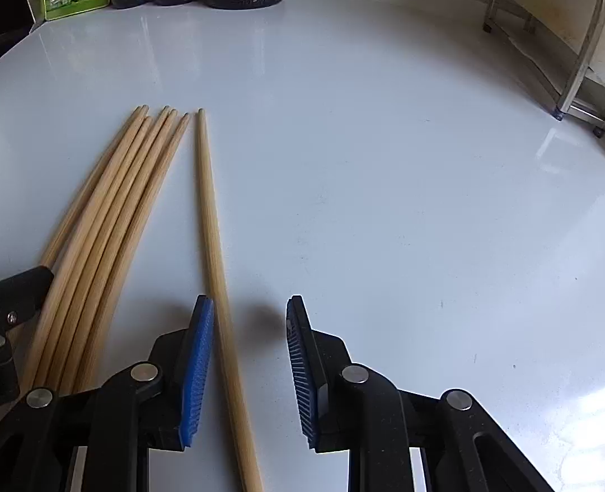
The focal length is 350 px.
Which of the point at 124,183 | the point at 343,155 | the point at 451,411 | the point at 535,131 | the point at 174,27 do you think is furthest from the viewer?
the point at 174,27

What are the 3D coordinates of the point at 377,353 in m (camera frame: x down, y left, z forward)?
(0.042, -0.031, 0.130)

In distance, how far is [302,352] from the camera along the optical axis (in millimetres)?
92

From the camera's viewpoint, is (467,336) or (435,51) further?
(435,51)

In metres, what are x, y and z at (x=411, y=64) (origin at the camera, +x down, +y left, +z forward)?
(-0.156, -0.101, 0.263)

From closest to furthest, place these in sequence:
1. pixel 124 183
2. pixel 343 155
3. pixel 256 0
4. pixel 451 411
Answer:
pixel 451 411
pixel 124 183
pixel 343 155
pixel 256 0

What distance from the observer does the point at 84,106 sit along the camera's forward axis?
20.4cm

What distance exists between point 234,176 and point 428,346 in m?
0.12

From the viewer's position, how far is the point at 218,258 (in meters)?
0.14

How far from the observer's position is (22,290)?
4.07 inches

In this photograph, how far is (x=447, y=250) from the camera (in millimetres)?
160

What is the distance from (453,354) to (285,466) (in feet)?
0.26

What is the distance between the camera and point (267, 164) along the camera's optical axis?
7.07 inches

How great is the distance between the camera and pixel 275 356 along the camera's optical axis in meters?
0.13

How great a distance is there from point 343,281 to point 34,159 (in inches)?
8.15

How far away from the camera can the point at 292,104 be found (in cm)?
21.2

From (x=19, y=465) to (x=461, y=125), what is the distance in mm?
279

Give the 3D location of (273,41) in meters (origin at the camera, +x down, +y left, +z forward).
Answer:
(-0.180, 0.020, 0.266)

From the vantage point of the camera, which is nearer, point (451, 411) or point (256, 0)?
point (451, 411)

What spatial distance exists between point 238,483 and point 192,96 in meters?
0.22

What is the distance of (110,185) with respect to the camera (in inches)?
6.16

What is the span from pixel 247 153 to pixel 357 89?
105mm

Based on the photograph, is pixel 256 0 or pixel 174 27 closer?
pixel 174 27
